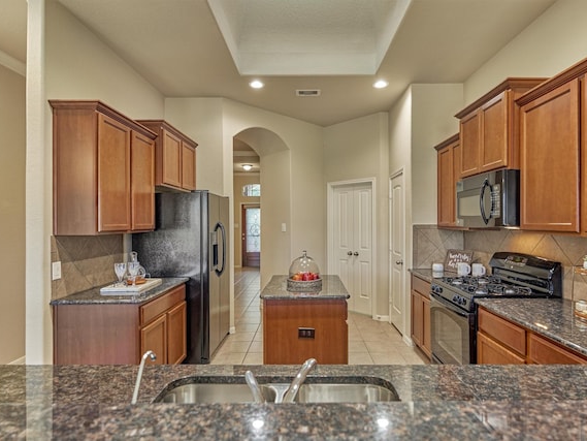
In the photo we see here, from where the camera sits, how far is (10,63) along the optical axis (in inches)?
131

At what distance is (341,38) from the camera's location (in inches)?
141

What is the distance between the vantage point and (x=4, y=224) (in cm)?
328

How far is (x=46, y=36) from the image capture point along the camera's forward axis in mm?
2470

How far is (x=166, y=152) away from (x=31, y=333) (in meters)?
1.83

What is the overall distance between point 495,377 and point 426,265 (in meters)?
2.99

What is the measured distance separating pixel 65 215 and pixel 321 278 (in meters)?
2.10

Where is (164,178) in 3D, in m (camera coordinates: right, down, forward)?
(-1.23, -0.41, 3.39)

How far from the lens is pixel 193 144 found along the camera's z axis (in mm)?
4106

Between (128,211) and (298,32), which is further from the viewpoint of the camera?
(298,32)

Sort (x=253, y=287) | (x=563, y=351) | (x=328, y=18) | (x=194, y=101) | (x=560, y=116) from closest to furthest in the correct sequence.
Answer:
1. (x=563, y=351)
2. (x=560, y=116)
3. (x=328, y=18)
4. (x=194, y=101)
5. (x=253, y=287)

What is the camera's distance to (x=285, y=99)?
15.0 ft

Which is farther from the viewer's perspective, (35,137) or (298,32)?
(298,32)

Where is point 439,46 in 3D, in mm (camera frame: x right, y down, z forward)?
(1345, -1589, 3143)

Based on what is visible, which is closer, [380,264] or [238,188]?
[380,264]

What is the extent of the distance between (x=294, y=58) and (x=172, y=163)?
1.71m

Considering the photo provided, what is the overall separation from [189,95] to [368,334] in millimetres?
3746

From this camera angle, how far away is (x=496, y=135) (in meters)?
2.56

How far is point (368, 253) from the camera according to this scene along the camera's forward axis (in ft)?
16.8

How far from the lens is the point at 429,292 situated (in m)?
3.21

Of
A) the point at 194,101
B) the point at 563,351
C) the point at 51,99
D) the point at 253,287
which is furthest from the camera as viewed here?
the point at 253,287

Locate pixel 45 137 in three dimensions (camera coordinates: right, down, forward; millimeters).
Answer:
(-1663, -555, 2406)

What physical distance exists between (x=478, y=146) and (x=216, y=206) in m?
2.58
